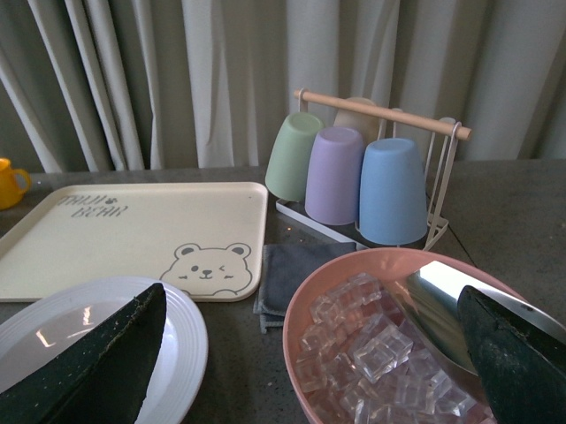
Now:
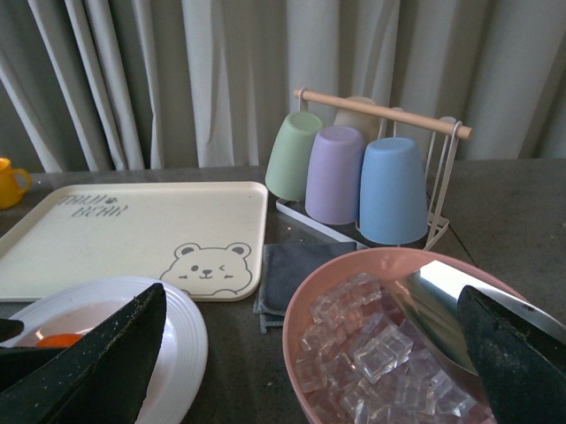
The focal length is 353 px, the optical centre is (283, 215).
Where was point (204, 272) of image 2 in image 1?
[204, 272]
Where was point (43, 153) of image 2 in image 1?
[43, 153]
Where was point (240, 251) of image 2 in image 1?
[240, 251]
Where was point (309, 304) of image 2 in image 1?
[309, 304]
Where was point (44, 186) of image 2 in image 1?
[44, 187]
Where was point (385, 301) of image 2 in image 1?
[384, 301]
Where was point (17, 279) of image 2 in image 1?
[17, 279]
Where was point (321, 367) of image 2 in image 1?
[321, 367]
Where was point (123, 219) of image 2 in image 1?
[123, 219]
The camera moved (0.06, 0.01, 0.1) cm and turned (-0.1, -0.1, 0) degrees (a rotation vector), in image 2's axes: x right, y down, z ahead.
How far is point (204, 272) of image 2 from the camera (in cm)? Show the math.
Match in image 1: (204, 272)
Lens distortion: small
With the camera's turn undone = (204, 272) rotated by (0.1, 0.1, 0) degrees = (205, 271)
Disparity in x = 205 - 204 = 1 px, too small to triangulate
Estimated depth ≈ 43.8 cm
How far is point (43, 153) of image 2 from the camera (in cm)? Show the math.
Match in image 1: (43, 153)
Lens distortion: small
With the camera's turn undone = (43, 153) rotated by (0.1, 0.1, 0) degrees = (44, 152)
Disparity in x = 44 - 43 = 1 px, too small to triangulate
Estimated depth ≈ 66.8 cm
